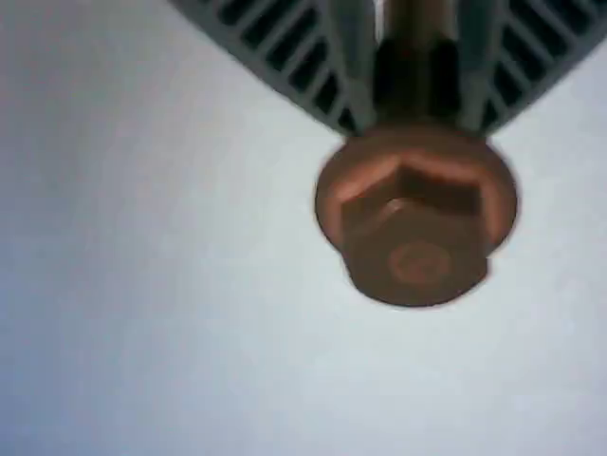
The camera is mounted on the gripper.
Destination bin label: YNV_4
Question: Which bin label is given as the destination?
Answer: The destination bin label is YNV_4.

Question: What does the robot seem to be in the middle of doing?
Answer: Holding or moving a bolt

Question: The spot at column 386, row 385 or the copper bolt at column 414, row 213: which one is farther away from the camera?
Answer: Comparing how far the spot at column 386, row 385 and the copper bolt at column 414, row 213 are from the camera, the farther is the spot at column 386, row 385.

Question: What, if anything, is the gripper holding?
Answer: A copper-coloured hex bolt

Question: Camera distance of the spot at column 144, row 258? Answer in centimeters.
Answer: The depth of the spot at column 144, row 258 is 27.9 cm.

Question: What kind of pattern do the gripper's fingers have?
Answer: They have a row of slanted ribs with dark gaps between them.

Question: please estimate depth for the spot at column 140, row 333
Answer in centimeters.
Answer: Looking through the camera, the spot at column 140, row 333 is about 27.9 cm away.

